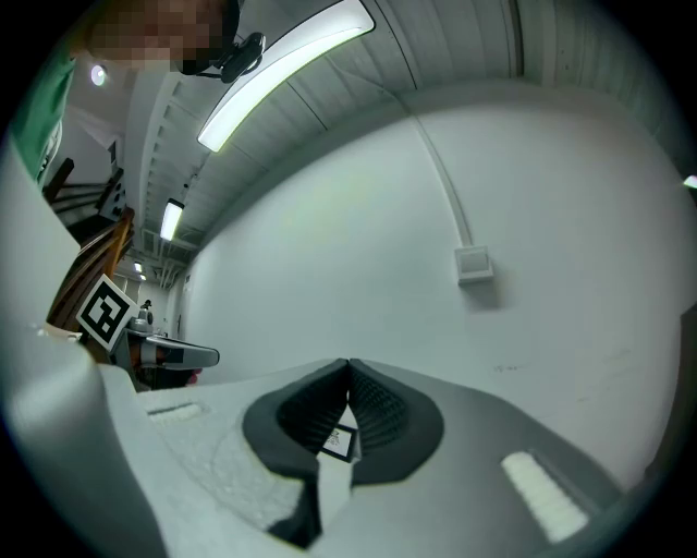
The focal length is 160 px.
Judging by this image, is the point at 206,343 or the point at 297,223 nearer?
the point at 297,223

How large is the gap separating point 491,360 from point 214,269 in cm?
199.1

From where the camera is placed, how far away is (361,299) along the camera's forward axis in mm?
517

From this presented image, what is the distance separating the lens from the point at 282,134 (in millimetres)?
1019

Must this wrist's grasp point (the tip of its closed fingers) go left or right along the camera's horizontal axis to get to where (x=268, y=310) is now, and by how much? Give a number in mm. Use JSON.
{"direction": "left", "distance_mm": 385}

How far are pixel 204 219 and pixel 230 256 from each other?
1487 millimetres

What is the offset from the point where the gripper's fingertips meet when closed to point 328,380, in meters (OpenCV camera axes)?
(-0.006, 0.007, -0.020)

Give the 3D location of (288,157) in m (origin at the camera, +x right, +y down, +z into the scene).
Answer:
(-0.530, -1.029, 1.169)

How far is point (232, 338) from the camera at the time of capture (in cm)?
86.2

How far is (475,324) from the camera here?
0.342m

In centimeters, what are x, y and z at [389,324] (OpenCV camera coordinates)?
(11.1, 13.1, 45.2)

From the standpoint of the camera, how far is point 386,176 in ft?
1.954

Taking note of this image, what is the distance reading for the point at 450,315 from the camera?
14.89 inches

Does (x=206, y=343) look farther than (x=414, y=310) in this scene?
Yes

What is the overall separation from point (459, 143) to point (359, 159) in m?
0.451

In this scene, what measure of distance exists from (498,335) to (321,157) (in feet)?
3.905

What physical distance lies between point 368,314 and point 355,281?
0.117 meters

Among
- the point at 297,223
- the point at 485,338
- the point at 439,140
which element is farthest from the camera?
the point at 297,223

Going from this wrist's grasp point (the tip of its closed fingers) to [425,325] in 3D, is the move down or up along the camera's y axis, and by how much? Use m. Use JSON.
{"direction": "down", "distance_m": 0.072}

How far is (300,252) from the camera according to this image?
0.721 metres

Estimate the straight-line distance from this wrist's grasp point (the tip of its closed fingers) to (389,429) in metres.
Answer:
0.056

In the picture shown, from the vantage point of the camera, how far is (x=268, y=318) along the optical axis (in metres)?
0.721

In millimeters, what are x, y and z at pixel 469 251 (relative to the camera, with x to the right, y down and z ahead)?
(293, -66, 349)

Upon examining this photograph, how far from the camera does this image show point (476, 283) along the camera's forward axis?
36.3cm

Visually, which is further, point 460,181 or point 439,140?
point 439,140

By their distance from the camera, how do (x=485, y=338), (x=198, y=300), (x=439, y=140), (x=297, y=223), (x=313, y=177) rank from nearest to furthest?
(x=485, y=338)
(x=439, y=140)
(x=297, y=223)
(x=313, y=177)
(x=198, y=300)

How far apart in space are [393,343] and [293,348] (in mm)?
396
